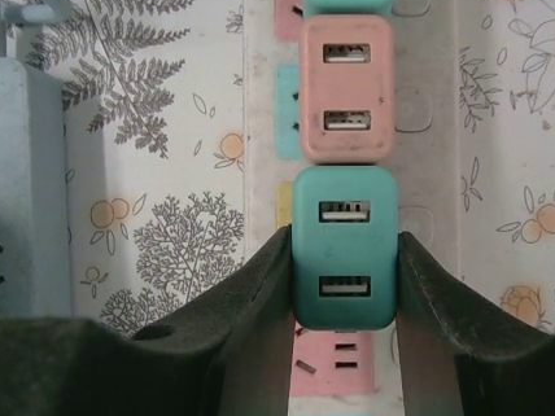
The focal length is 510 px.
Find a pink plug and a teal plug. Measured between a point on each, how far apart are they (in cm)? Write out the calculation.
Pink plug: pixel (345, 88), depth ≈ 13.3 cm
Teal plug: pixel (344, 236), depth ≈ 12.8 cm
Gap across the image ≈ 3.8 cm
Depth gap = 13.3 - 12.8 = 0.5 cm
Total distance = √(gap across the image² + depth gap²) = √(3.8² + 0.5²) = 3.8 cm
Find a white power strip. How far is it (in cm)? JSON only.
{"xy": [435, 126], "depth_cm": 18.2}
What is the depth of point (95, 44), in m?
0.208
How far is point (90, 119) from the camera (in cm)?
20.8
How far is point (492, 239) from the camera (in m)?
0.213
